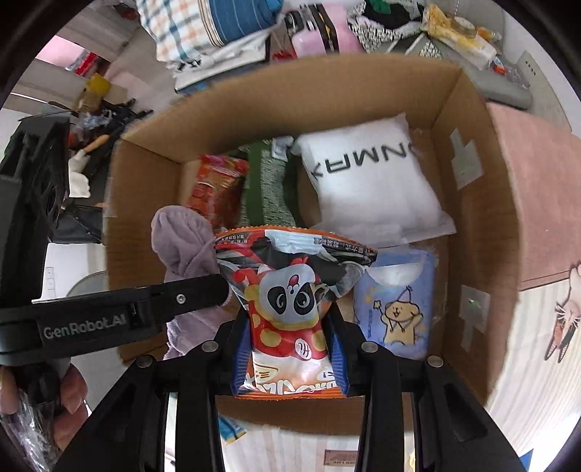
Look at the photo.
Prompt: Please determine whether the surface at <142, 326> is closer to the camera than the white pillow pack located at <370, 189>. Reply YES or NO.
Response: YES.

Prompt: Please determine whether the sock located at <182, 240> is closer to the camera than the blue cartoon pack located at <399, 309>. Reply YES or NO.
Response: YES.

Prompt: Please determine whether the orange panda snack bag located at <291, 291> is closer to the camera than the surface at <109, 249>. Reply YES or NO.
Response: YES.

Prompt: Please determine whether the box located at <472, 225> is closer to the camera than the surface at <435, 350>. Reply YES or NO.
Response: YES.

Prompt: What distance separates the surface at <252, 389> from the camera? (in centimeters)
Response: 9.4 centimeters.

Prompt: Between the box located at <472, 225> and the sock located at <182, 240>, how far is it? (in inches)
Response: 8.6 inches.

